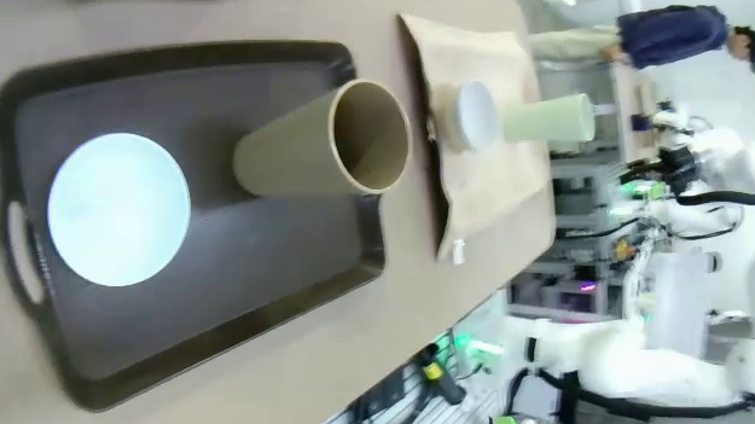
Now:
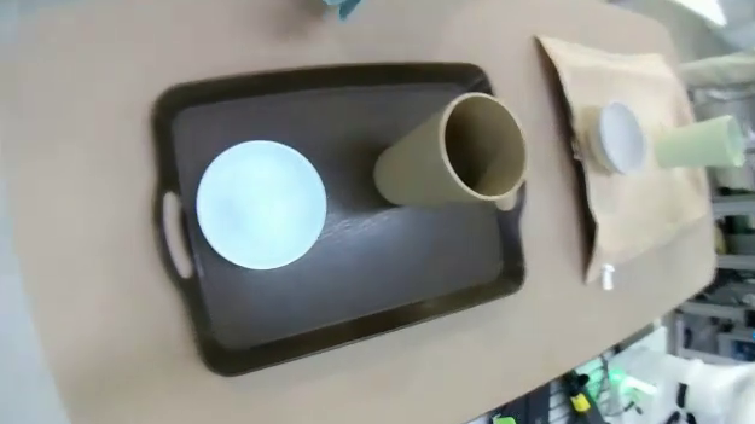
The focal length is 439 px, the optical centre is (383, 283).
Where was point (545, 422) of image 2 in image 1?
[401, 394]
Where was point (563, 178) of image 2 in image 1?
[416, 158]
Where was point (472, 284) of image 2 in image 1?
[335, 273]
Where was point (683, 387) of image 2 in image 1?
[531, 345]
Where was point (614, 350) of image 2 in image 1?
[462, 318]
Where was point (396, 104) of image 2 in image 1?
[256, 84]
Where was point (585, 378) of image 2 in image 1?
[434, 347]
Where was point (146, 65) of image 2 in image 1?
out of view
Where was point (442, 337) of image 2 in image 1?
[309, 331]
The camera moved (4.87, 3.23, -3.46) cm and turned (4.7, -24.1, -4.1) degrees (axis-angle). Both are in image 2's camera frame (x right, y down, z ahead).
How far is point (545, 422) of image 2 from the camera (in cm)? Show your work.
In image 1: (401, 394)
Lens distortion: too large to triangulate
Depth by eye ~ 77.7 cm
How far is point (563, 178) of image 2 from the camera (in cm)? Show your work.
In image 1: (416, 158)
Lens distortion: too large to triangulate
Depth by eye ~ 58.4 cm
